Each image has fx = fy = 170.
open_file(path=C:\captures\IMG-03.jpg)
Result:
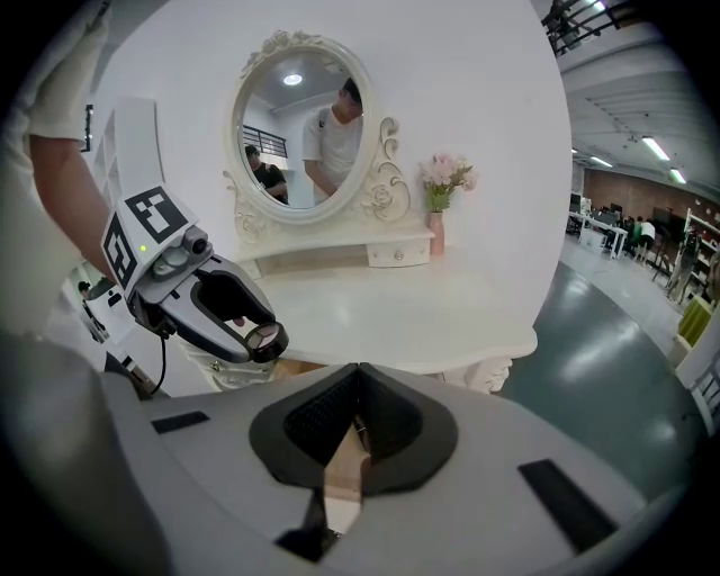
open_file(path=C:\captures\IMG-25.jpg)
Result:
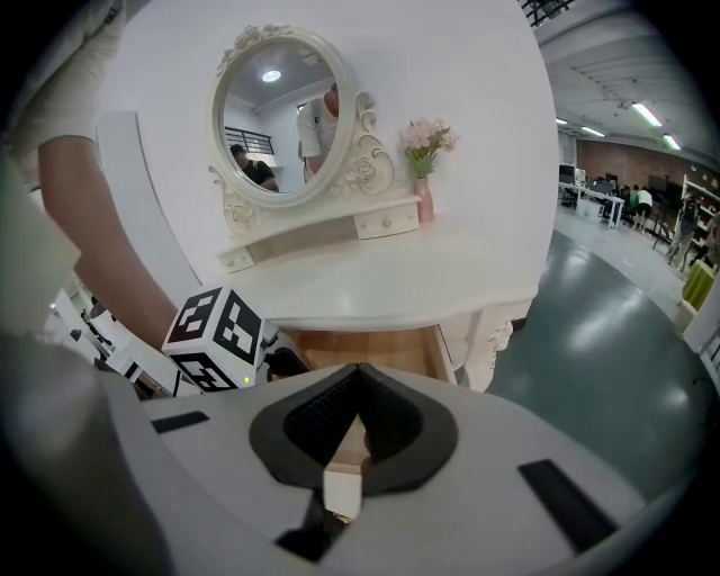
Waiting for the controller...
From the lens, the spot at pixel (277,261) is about 51.7cm away.
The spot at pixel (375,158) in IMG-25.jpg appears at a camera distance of 43.2cm.
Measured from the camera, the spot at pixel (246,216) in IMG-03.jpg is 54.4cm away.
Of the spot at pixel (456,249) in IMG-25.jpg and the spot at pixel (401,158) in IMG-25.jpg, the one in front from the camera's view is the spot at pixel (456,249) in IMG-25.jpg.
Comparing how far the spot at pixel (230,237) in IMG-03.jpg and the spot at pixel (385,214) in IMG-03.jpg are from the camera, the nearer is the spot at pixel (385,214) in IMG-03.jpg.
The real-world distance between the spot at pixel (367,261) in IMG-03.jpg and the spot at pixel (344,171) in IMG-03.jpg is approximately 29.4cm.
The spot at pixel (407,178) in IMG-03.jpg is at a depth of 44.1cm.
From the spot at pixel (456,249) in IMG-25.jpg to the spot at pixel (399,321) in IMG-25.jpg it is 21.4cm.
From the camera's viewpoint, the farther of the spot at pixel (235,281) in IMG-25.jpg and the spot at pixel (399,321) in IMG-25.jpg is the spot at pixel (235,281) in IMG-25.jpg.
